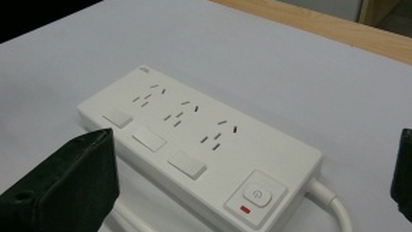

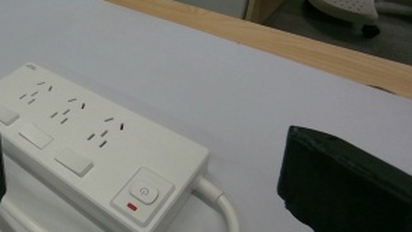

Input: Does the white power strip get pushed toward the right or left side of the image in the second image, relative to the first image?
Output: left
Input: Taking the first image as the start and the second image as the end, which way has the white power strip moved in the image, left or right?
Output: left
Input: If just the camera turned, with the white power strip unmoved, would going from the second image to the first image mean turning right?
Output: no
